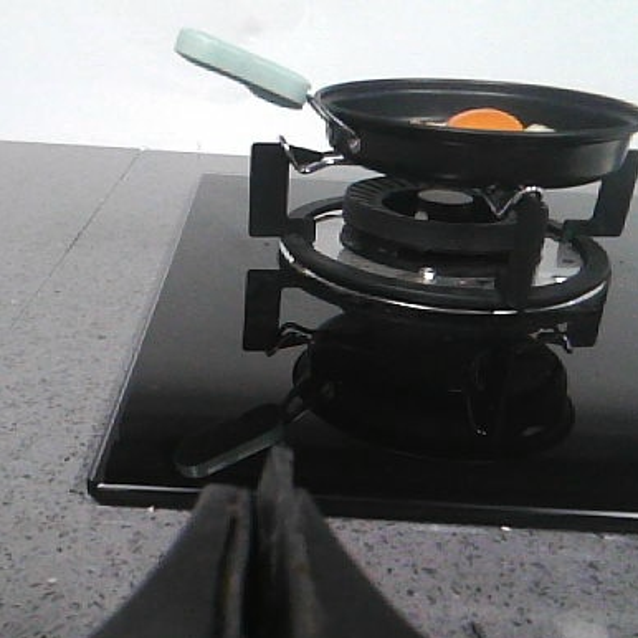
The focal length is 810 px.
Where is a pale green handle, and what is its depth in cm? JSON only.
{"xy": [268, 78], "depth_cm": 35.8}
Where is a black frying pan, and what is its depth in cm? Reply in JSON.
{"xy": [407, 136], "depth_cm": 35.9}
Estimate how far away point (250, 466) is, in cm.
26.5
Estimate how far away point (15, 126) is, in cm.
69.9
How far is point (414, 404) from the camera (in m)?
0.307
